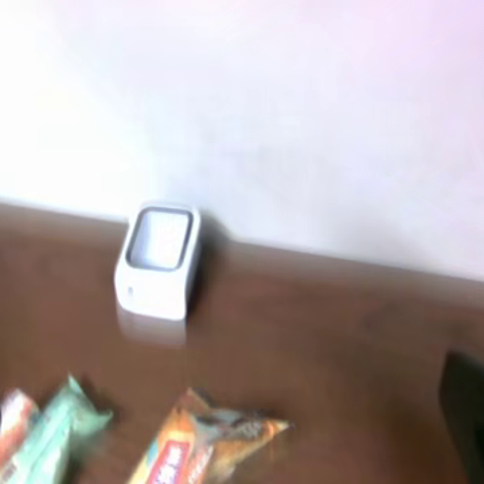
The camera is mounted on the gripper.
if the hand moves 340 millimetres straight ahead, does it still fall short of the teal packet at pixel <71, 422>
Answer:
no
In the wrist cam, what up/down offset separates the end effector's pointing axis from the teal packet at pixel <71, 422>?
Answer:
down: 239 millimetres
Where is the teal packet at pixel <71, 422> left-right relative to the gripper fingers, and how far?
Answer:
left: 120 millimetres
